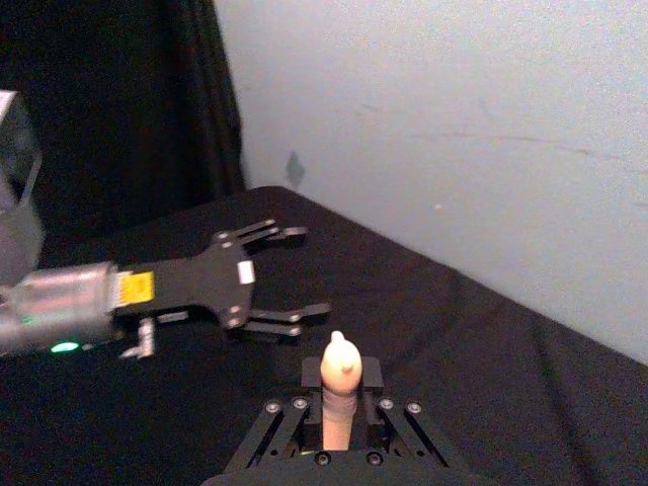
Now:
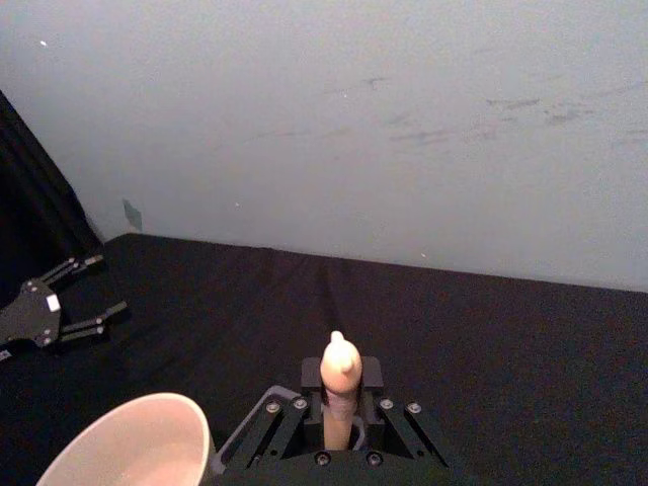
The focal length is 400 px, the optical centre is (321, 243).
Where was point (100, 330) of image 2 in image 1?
[294, 332]
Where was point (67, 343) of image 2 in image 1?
[252, 333]
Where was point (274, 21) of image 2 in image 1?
out of view
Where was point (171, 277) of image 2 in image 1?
[330, 260]
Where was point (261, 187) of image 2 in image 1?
[488, 200]
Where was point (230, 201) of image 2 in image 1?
[430, 200]
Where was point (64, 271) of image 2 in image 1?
[260, 234]
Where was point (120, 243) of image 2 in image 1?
[276, 197]
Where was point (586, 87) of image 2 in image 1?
out of view
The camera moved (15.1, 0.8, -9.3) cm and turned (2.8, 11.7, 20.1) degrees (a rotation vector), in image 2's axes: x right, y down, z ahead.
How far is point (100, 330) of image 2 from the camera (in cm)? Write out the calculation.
Match in image 1: (294, 332)
Lens distortion: small
With the camera's turn undone = (294, 332) rotated by (-2.8, -11.7, -20.1) degrees = (248, 374)
Parallax in x = 248 - 100 = 148 px
Pixels from centre = 248 - 321 = -73 px
Depth = (focal length * move right - pixels from centre * move ahead) / parallax = (400 * 15.1 - (-73) * (-9.3)) / 148 = (6040 - 678.9) / 148 = 5361.1 / 148 = 36.2 cm
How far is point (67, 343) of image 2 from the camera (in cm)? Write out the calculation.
Match in image 1: (252, 333)
Lens distortion: small
With the camera's turn undone = (252, 333) rotated by (-2.8, -11.7, -20.1) degrees = (206, 393)
Parallax in x = 206 - 67 = 139 px
Pixels from centre = 206 - 321 = -115 px
Depth = (focal length * move right - pixels from centre * move ahead) / parallax = (400 * 15.1 - (-115) * (-9.3)) / 139 = (6040 - 1069.5) / 139 = 4970.5 / 139 = 35.8 cm
